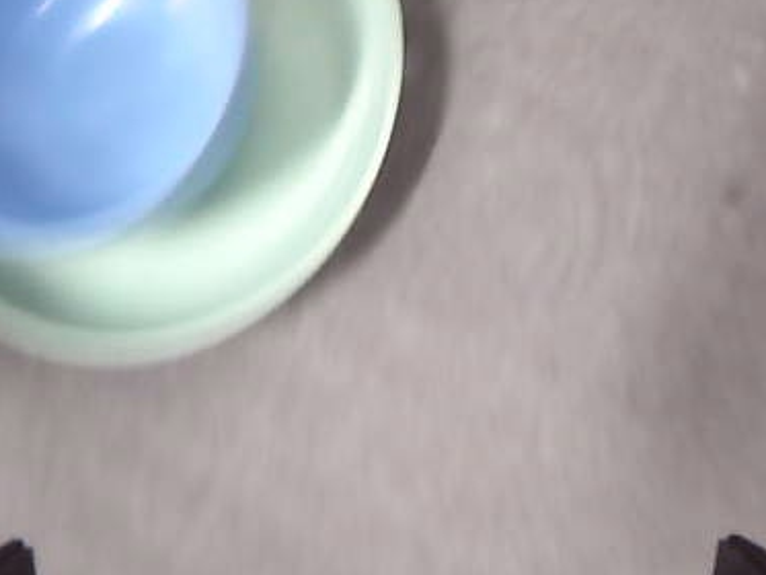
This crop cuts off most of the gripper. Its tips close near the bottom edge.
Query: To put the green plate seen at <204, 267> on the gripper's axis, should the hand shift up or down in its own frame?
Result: Down
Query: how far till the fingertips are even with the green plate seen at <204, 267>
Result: 0.221 metres
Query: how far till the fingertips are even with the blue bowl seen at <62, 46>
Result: 0.270 metres
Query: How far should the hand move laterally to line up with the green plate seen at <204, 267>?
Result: Left by 0.062 metres
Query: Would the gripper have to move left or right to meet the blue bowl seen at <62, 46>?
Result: Left
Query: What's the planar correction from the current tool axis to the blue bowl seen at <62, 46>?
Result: Left by 0.119 metres and up by 0.051 metres
